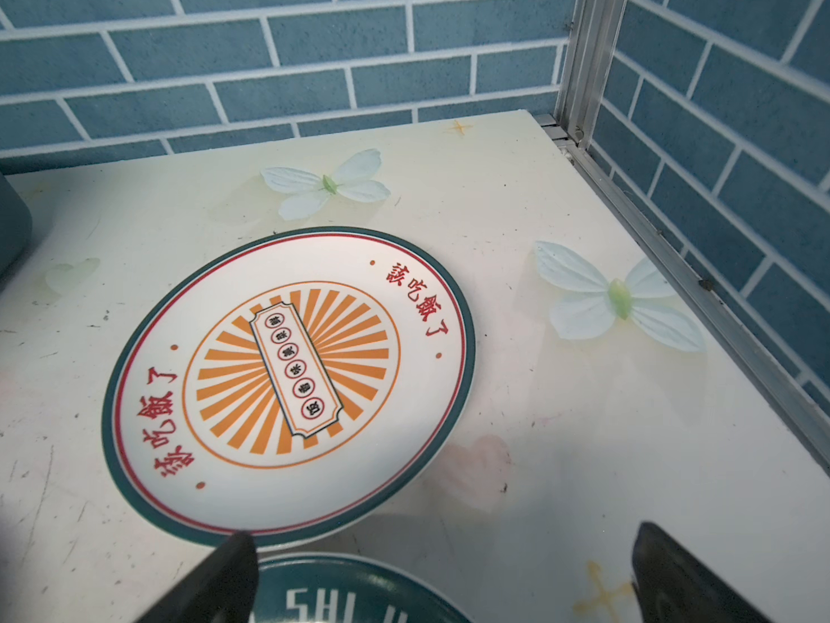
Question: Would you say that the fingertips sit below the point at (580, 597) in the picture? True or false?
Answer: False.

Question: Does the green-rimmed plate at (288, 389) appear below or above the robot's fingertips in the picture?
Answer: Above.

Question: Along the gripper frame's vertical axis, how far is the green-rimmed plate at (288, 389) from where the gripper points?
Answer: 0.029 meters down.

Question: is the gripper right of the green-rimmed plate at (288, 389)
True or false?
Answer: true

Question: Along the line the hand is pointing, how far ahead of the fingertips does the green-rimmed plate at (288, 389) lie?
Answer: Approximately 0.104 meters.

